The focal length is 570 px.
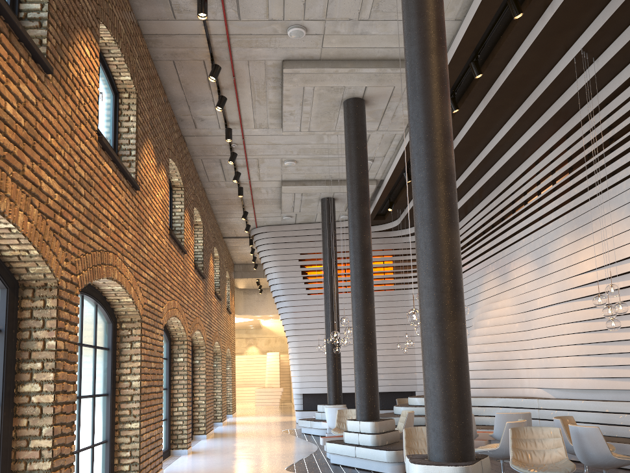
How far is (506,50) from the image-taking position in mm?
8557

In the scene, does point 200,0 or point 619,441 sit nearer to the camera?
point 200,0

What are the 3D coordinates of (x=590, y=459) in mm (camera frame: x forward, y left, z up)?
(6342, -3132, -2530)

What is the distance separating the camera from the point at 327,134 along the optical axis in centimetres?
1125

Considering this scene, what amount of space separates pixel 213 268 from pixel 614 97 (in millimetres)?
10718

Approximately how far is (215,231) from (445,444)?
43.3 feet

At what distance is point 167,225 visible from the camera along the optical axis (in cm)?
941

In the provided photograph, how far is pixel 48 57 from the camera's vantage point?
4722mm

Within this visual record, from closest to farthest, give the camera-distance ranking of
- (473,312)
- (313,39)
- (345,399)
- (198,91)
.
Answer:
(313,39)
(198,91)
(473,312)
(345,399)

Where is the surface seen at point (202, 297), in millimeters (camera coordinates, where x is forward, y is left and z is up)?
(13428, 2673, -1434)

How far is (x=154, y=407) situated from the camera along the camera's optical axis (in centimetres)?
792

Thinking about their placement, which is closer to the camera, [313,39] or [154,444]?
[154,444]

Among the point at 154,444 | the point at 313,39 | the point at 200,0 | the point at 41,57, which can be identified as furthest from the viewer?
the point at 313,39

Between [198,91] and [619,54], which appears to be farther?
[198,91]

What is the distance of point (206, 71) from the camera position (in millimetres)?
9160

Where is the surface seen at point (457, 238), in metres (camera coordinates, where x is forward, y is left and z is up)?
(4.81, -1.18, -0.02)

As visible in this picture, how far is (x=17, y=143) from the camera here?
4035mm

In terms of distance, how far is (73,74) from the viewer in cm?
528

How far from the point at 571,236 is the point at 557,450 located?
416 cm

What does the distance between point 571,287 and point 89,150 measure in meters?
7.52

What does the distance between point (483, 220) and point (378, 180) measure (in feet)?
8.86

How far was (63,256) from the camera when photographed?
15.6ft

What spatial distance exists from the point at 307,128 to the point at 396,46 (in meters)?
2.75
